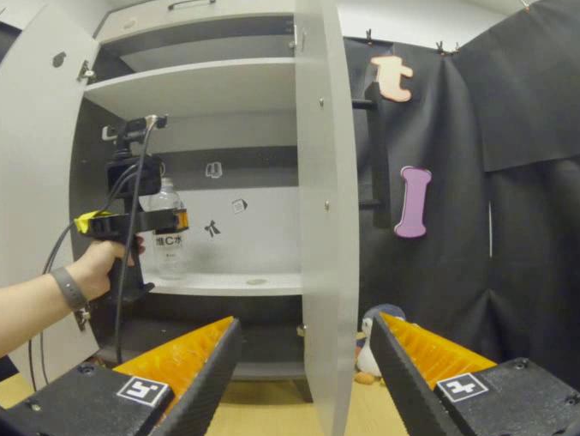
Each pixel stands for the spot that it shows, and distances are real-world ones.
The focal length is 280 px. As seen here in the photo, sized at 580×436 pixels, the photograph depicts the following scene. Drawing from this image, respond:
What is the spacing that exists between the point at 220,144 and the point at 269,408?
0.778 metres

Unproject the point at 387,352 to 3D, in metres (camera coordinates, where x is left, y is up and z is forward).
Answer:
(-0.046, -0.072, 0.110)

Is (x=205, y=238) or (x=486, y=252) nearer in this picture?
(x=205, y=238)

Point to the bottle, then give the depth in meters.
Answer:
[170, 256], 0.516 meters

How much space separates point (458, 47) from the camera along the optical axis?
33.22 inches

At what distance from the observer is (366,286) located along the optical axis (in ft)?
3.309

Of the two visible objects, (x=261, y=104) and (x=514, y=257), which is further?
(x=514, y=257)

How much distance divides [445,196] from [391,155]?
0.287 m

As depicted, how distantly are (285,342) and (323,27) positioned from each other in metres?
0.685

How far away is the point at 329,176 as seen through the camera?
8.43 inches

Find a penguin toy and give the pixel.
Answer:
[366, 354]

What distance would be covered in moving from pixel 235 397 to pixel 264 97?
813 mm

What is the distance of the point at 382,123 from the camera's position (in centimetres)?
21.5

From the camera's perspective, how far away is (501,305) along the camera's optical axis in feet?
2.849

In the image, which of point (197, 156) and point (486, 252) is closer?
point (197, 156)

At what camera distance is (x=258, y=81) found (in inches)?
19.64

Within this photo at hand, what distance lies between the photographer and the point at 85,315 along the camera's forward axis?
433mm

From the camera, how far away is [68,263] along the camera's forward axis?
42.0cm

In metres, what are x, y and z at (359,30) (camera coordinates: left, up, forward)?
(-0.325, 1.015, 0.991)
